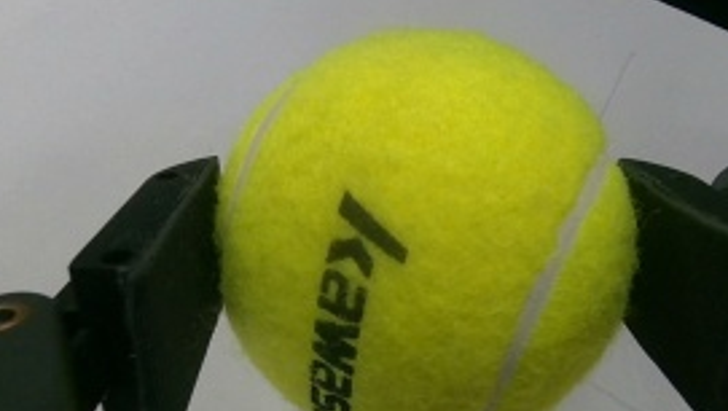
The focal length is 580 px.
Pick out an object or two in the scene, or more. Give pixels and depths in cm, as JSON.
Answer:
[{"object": "yellow tennis ball", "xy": [423, 235], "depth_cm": 7.6}]

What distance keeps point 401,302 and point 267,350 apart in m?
0.03

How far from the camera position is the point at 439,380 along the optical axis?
80mm

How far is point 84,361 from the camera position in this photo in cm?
7.4

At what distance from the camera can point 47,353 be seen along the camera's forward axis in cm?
6.6

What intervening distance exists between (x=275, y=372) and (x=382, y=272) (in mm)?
29

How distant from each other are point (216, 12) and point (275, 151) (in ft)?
0.69

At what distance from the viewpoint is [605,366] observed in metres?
0.19

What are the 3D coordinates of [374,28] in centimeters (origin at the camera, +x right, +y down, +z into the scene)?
(0.5, -8.3, 28.1)

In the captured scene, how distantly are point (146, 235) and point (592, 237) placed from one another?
2.44 inches

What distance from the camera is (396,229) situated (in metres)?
0.08

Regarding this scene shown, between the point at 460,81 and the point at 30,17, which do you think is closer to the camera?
the point at 460,81

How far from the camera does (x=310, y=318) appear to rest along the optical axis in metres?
0.08

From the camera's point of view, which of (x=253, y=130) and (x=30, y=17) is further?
(x=30, y=17)

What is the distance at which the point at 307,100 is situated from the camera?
3.35 inches

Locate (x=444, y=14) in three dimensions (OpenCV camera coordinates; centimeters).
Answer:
(4.0, -9.5, 29.6)

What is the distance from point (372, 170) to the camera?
0.254ft

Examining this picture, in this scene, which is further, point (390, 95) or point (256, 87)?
point (256, 87)
